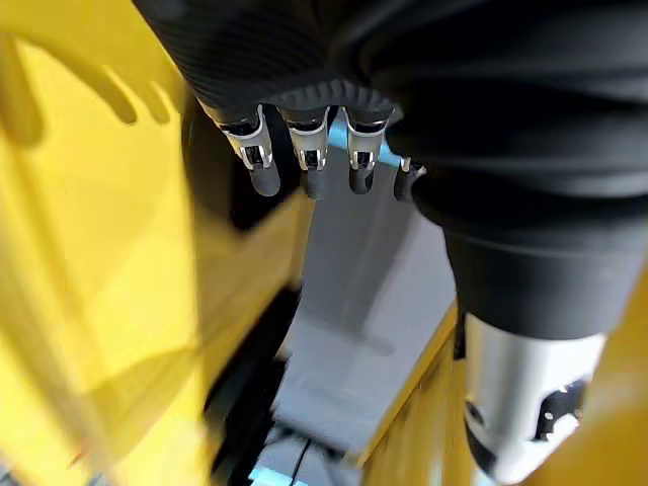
Q: Which is the more faraway one, point [525, 409] or point [5, 184]? Answer in a sentence.
A: Looking at point [525, 409] and point [5, 184], the one further back is point [5, 184].
Q: Between point [63, 158] and point [152, 71], what's the distance? Answer in a sentence.
A: A string stretched from point [63, 158] to point [152, 71] would measure 0.07 metres.
Q: I'm checking: point [264, 159] further than 0.08 metres from the camera? Write 1 for yes and 0 for no.
A: 1
Q: Out of point [10, 128] and point [152, 71], which one is the farther away? Answer in a sentence.
A: Of the pair point [10, 128] and point [152, 71], the one farther out is point [152, 71].
